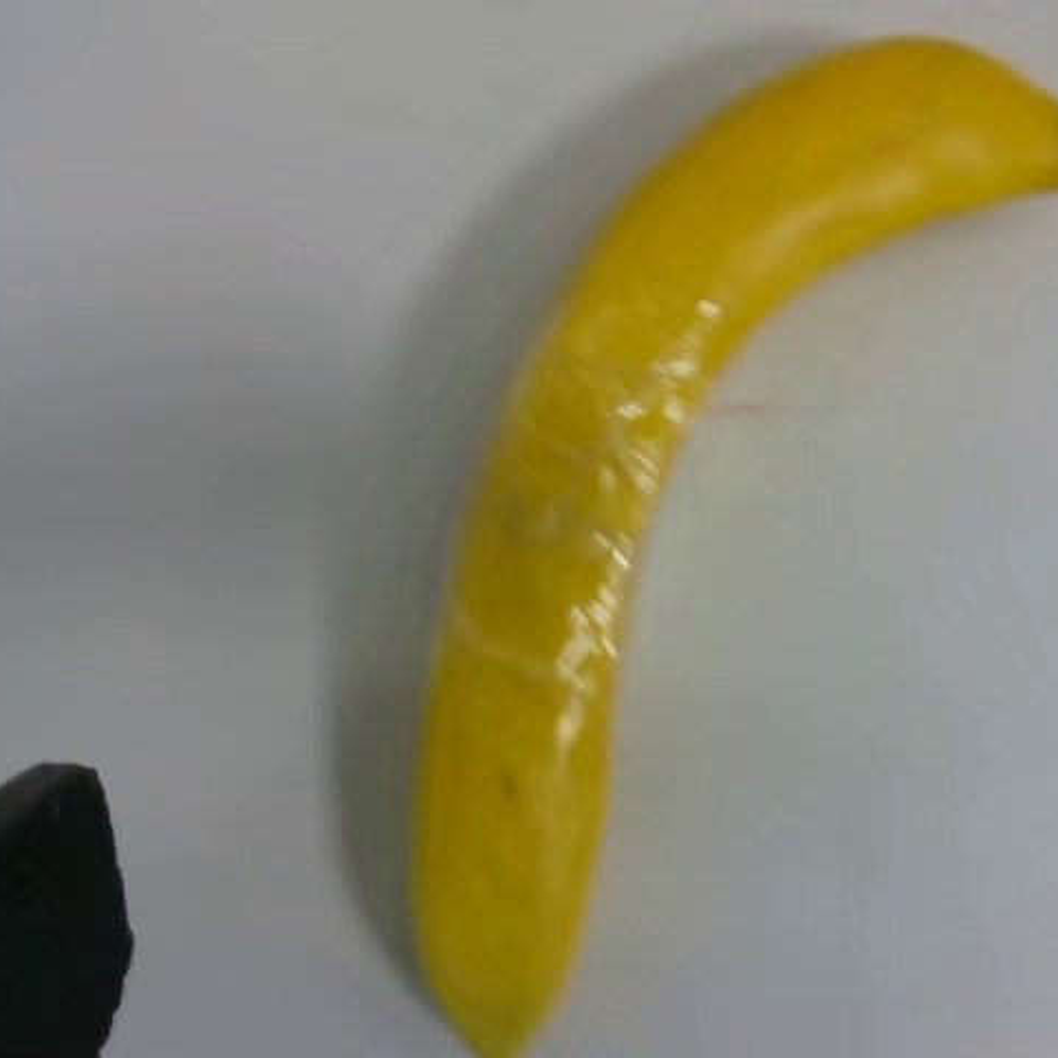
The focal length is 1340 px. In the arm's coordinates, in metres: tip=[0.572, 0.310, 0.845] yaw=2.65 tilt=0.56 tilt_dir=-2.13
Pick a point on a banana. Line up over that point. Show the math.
Banana: pixel (602, 508)
Where the gripper would land: (633, 795)
Gap right in the picture ≈ -0.004 m
Gap up in the picture ≈ 0.041 m
Picture right, in the arm's axes = (cos(yaw), sin(yaw)) = (cos(2.65), sin(2.65)) = (-0.882, 0.472)
Picture up, in the arm's axes = (-sin(yaw), cos(yaw)) = (-0.472, -0.882)
Move = gap right × picture right + gap up × picture up = -0.004 × (-0.882, 0.472) + 0.041 × (-0.472, -0.882) = (-0.016, -0.038) m
New position = tip + move = (0.572, 0.310) + (-0.016, -0.038) = (0.556, 0.272) m
Length of the move = √((-0.016)² + (-0.038)²) = 0.041 m
Lined up before the move (within 0.02 m)? 0.041 ≥ 0.02, so no
